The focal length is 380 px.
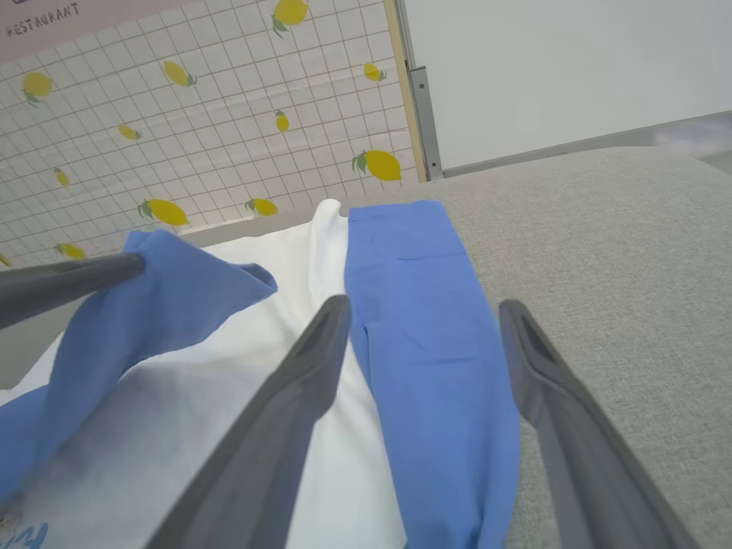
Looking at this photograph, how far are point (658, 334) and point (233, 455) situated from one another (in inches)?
9.95

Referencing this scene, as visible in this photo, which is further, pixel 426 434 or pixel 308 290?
pixel 308 290

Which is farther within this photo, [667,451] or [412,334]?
[412,334]

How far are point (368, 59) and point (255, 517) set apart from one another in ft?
2.938

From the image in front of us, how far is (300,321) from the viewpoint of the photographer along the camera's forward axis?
300mm

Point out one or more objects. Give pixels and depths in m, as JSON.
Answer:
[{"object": "lemon-patterned tiled wall", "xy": [150, 130], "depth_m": 0.926}, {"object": "folded sleeve", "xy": [418, 306], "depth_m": 0.277}, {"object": "white board", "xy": [592, 62], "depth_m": 0.911}]

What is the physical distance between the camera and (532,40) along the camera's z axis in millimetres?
891

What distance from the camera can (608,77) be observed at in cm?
93.2

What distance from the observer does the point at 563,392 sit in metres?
0.071

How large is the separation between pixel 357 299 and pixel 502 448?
154 mm

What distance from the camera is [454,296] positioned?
0.914 feet

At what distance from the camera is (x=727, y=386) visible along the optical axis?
0.181 meters

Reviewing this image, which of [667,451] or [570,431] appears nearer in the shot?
[570,431]

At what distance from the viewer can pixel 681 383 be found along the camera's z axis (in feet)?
0.620

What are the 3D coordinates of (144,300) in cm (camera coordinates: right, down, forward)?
(-11.2, 1.3, 20.6)

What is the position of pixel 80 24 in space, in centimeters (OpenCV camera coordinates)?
(-57.1, -50.1, 79.4)

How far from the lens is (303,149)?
934 mm
